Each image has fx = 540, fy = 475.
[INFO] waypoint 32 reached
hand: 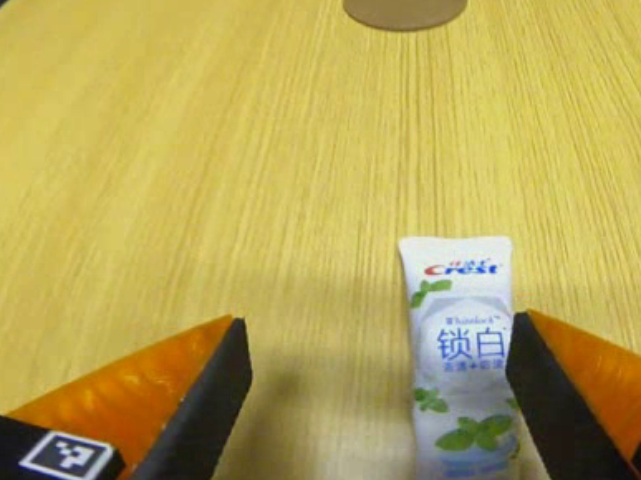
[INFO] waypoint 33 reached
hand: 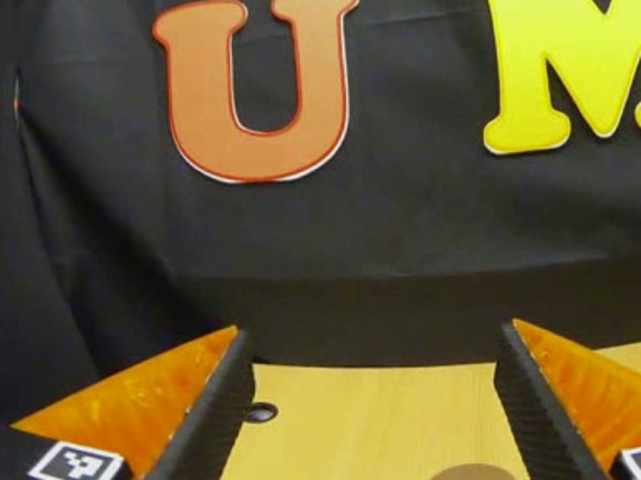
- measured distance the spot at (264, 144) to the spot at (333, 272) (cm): 21
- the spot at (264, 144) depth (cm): 69
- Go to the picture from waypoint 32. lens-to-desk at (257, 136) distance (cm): 25
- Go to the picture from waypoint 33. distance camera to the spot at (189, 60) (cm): 69
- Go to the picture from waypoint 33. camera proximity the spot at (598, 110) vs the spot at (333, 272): spot at (598, 110)
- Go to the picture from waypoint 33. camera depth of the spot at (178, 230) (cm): 74
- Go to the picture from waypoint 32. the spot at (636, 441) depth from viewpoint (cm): 9
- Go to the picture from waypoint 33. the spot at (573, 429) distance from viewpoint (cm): 10
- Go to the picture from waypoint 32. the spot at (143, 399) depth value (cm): 12
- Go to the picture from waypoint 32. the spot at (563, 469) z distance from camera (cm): 11
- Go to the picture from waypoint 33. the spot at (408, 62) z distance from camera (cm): 63
